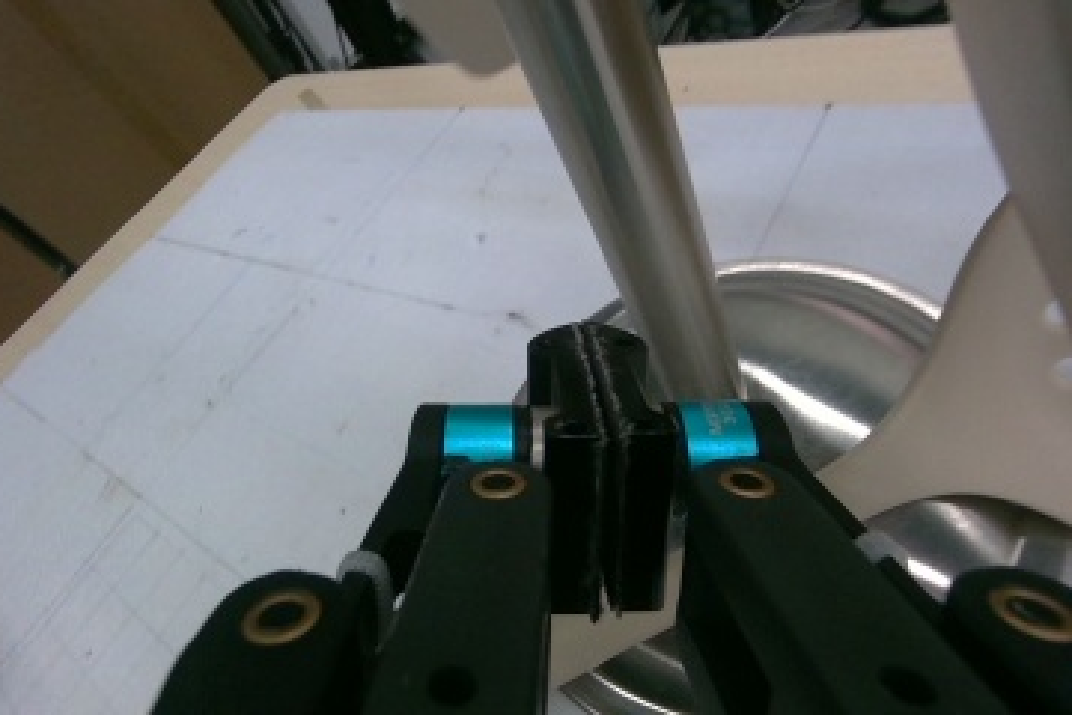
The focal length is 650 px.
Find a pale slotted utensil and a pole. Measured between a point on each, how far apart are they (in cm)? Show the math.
Pale slotted utensil: at (1013, 433), depth: about 13.0 cm
Pole: at (629, 192), depth: about 10.2 cm
Difference in the image plane: about 9.3 cm
Depth difference = 13.0 - 10.2 = 2.8 cm
Total distance = sqrt(difference in the image plane^2 + depth difference^2) = sqrt(9.3^2 + 2.8^2) = 9.7 cm
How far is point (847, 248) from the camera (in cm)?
20.3
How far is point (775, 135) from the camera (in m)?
0.249
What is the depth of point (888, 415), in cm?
13.5
